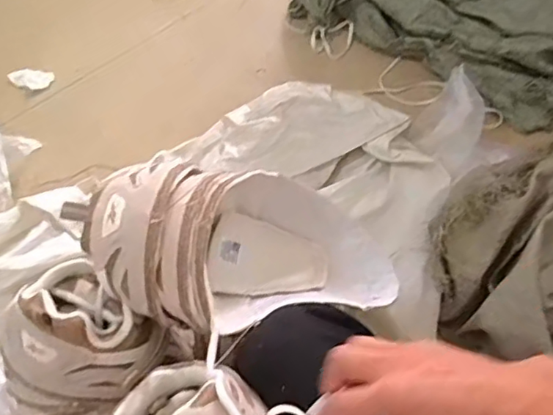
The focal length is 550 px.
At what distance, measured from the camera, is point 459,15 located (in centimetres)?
112.8

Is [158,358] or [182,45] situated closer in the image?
[158,358]

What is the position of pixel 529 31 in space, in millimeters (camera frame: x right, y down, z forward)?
(480, -333, 1060)

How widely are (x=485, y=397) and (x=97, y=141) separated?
99.5 cm

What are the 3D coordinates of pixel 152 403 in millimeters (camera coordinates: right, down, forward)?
(-100, 159, 442)

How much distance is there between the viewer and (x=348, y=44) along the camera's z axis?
47.51 inches

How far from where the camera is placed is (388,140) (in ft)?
3.181

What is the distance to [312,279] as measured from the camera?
0.564m

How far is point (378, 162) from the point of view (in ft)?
3.113

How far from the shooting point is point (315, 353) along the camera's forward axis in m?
0.437

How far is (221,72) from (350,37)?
0.292 meters

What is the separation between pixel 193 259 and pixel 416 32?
0.877 m

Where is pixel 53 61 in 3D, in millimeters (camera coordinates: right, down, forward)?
(-518, -338, 1310)

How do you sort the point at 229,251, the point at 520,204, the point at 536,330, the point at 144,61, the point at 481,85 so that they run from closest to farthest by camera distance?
the point at 229,251
the point at 536,330
the point at 520,204
the point at 481,85
the point at 144,61

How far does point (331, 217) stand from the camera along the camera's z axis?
58.0 cm

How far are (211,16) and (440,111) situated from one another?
22.97 inches

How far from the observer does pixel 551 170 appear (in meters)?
0.884

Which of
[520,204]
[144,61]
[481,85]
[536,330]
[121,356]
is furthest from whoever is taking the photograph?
[144,61]

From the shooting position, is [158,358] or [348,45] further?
[348,45]

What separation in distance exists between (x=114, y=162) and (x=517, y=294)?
783 millimetres

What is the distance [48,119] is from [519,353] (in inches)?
39.08

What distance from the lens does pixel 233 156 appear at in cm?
98.3

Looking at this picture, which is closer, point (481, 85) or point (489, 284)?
point (489, 284)
